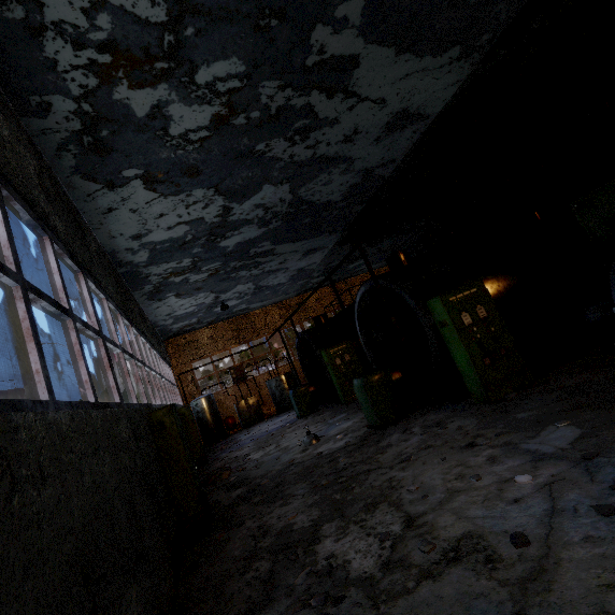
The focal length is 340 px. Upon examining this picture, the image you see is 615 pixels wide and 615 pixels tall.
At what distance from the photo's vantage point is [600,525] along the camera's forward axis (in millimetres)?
3066

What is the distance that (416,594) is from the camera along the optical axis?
3.09m

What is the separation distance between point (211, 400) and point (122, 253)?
13052 millimetres

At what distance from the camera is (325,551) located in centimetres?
431

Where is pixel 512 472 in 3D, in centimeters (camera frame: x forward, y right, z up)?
(442, 252, -204)

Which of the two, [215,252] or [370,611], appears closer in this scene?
[370,611]

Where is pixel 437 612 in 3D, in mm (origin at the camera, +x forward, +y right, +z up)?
(2825, 1018, -2412)

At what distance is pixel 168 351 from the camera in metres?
21.5

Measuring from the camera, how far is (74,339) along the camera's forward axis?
4096mm

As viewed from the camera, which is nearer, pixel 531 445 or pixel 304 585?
pixel 304 585

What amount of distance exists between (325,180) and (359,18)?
473cm

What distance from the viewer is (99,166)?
20.0 feet

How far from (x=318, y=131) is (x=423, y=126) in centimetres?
349

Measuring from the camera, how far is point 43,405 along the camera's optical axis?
267 cm

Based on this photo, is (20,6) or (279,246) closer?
(20,6)

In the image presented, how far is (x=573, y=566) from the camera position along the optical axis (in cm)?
277

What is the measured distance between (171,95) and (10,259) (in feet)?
12.6

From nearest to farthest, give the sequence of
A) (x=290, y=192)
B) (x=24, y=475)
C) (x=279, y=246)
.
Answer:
1. (x=24, y=475)
2. (x=290, y=192)
3. (x=279, y=246)

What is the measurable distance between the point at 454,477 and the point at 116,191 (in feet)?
25.9

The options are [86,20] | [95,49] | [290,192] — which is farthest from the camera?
[290,192]

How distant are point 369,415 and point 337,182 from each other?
686cm

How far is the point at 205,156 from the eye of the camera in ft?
23.1

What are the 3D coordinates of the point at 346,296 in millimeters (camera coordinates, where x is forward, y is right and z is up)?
(26105, 2891, 899)
